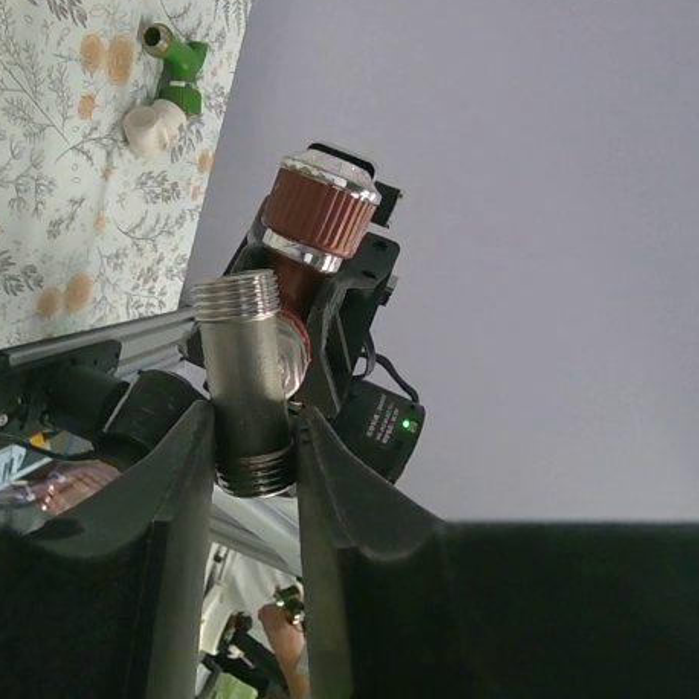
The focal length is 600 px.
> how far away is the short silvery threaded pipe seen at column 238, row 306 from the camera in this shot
0.133 m.
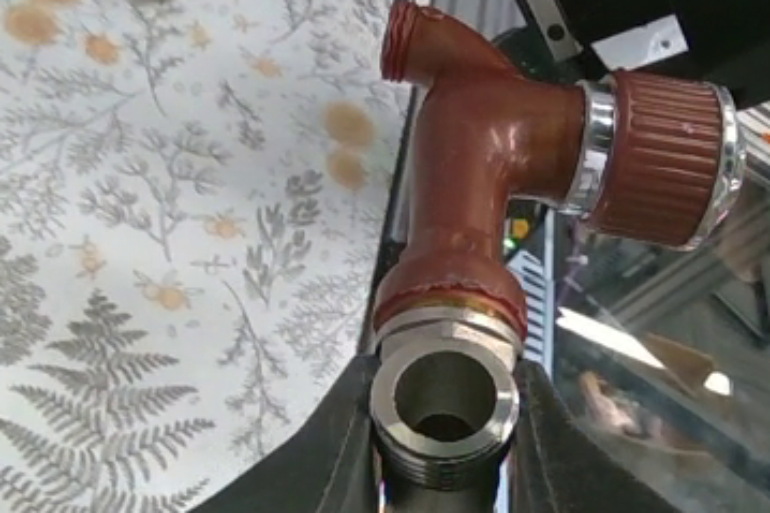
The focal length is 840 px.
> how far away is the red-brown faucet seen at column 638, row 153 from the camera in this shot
0.171 m.
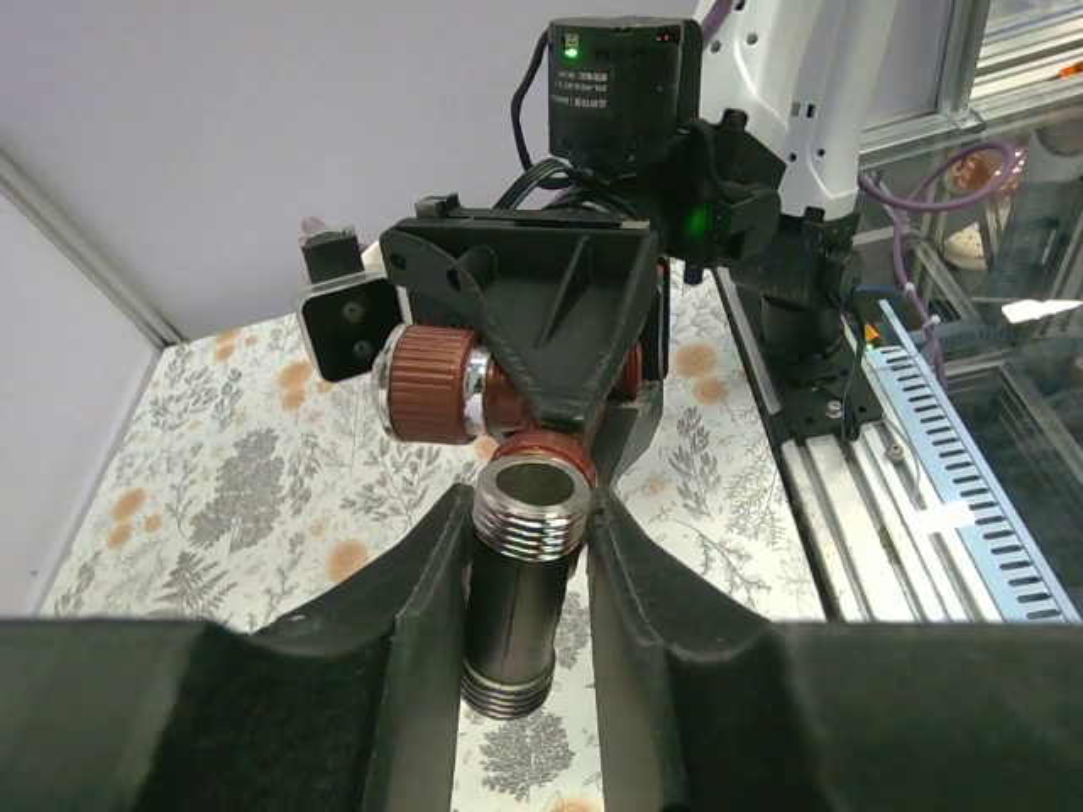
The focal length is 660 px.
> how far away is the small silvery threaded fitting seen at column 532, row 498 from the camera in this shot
0.128 m.
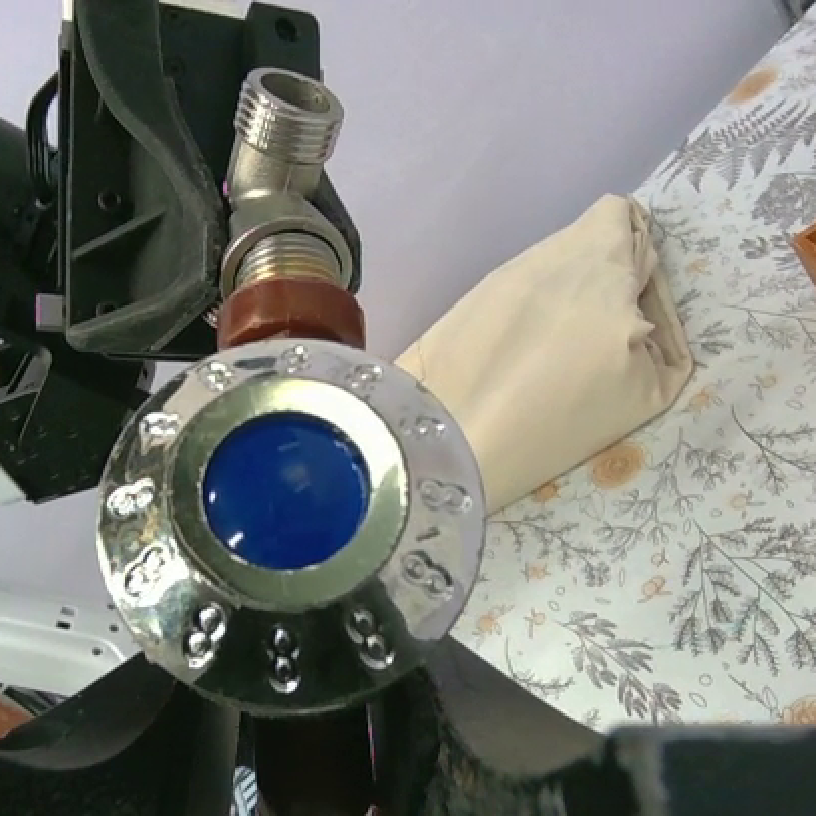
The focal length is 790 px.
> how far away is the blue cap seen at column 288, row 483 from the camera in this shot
0.087 m.
